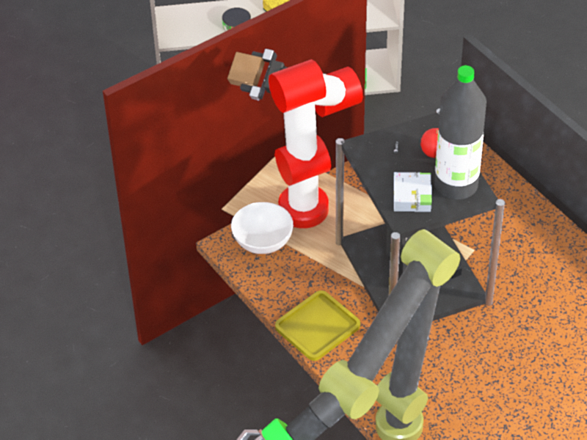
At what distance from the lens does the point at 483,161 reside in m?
3.79

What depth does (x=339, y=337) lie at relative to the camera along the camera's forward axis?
3.44 meters

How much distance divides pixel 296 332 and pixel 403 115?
158.4 centimetres

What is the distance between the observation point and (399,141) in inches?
133.34

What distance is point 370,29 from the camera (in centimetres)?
477.7

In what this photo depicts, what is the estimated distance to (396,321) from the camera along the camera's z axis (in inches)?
114.49

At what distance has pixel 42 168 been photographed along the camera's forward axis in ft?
15.72

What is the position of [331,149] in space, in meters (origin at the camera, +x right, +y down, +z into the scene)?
(0.100, -0.187, 4.314)

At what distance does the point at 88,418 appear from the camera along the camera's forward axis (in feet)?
13.78

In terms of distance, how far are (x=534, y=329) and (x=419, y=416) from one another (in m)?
0.36

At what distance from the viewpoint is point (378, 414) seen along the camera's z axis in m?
3.28

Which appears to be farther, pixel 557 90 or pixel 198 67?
pixel 557 90

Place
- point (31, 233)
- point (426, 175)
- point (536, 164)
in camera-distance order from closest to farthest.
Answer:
point (426, 175) → point (536, 164) → point (31, 233)

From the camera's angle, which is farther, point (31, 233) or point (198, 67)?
point (31, 233)

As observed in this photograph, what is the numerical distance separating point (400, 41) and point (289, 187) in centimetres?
133.0

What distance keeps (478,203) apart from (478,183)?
2.13 inches

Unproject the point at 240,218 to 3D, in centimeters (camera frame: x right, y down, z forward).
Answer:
(-11.8, -0.4, 363.5)
